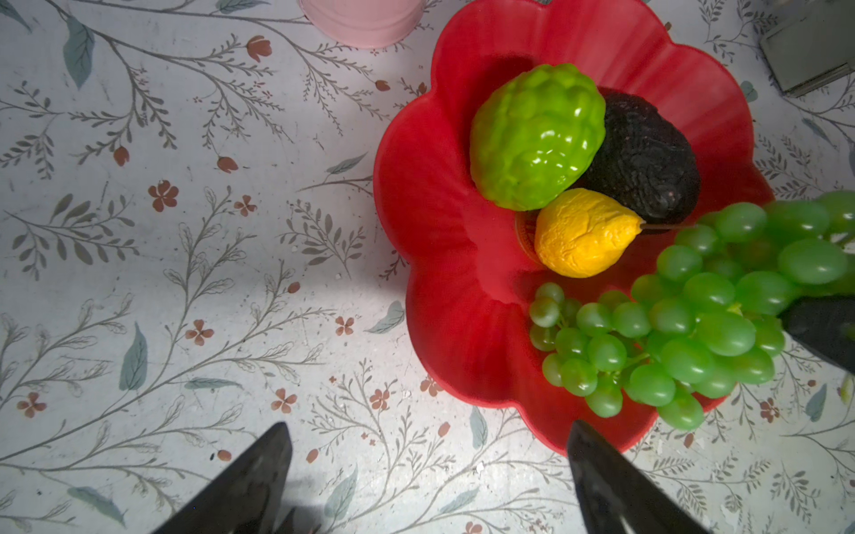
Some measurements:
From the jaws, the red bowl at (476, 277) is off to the right as seen in the photo.
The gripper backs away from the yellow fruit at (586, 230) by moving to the left.
